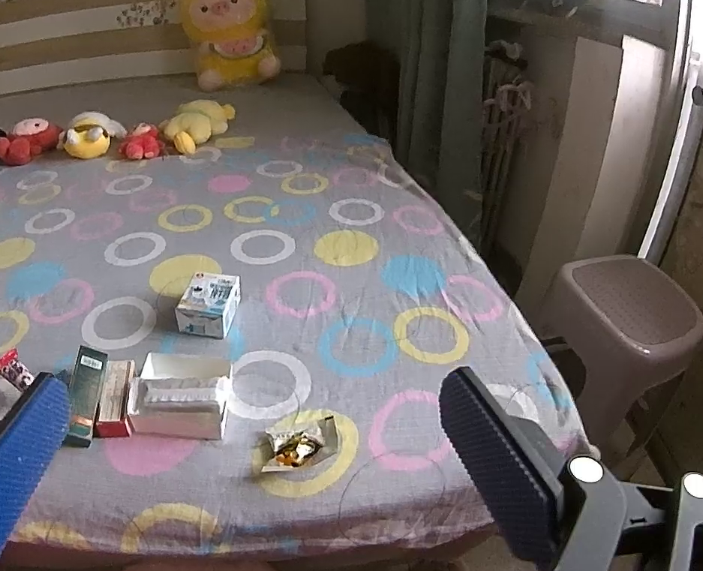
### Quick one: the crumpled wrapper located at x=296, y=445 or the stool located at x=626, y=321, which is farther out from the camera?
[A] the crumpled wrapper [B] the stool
[B] the stool

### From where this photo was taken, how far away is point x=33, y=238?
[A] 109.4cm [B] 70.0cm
[B] 70.0cm

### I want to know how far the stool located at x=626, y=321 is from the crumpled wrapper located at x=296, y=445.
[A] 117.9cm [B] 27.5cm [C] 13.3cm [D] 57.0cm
[D] 57.0cm

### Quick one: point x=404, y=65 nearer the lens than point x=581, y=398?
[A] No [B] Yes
[A] No

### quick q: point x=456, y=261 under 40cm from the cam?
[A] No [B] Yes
[A] No

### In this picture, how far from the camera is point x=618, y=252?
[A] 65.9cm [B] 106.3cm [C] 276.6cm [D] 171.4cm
[B] 106.3cm

